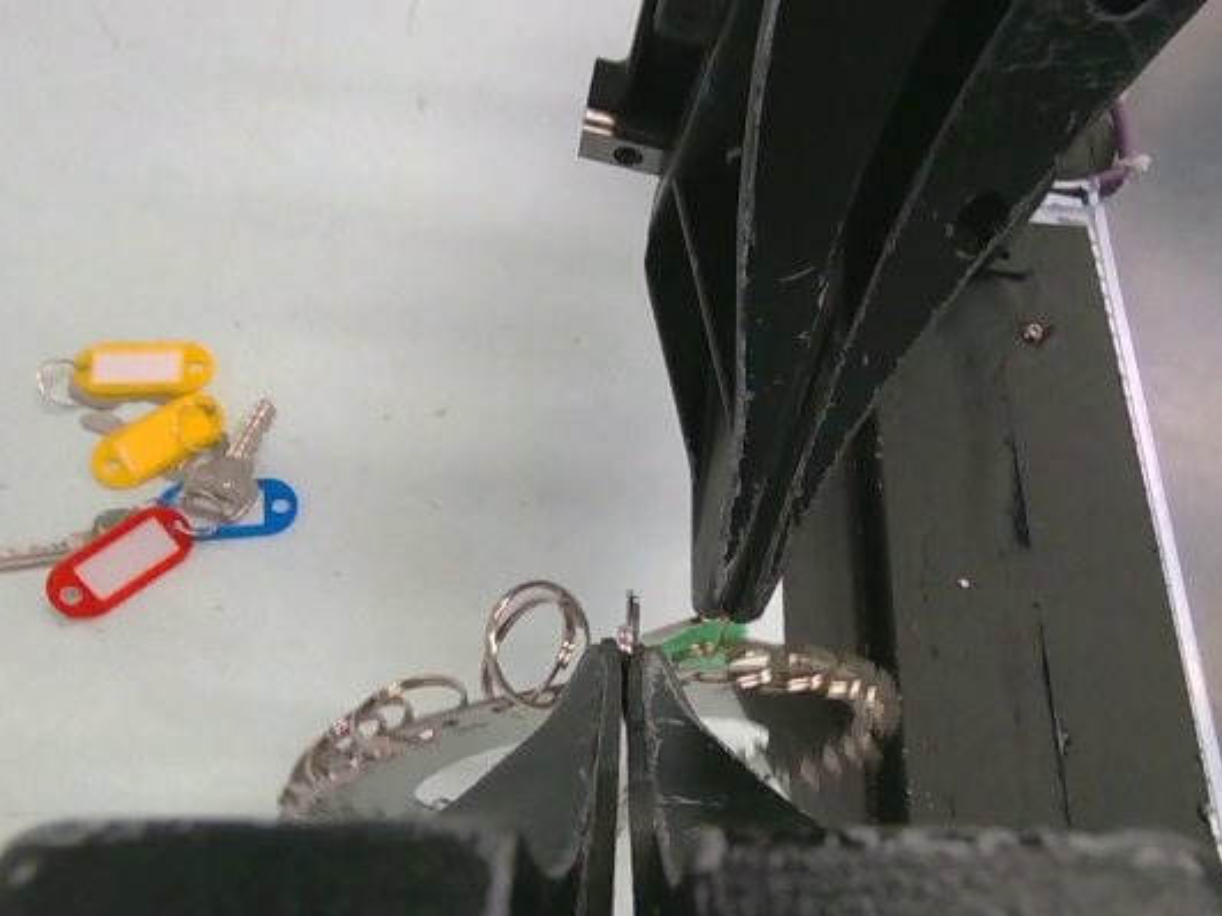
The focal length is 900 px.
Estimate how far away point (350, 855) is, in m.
0.034
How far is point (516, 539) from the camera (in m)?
0.335
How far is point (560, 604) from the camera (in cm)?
32.4
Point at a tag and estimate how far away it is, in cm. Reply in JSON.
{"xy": [123, 562], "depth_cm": 30.1}
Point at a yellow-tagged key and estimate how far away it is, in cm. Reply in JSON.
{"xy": [182, 426], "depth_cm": 32.5}
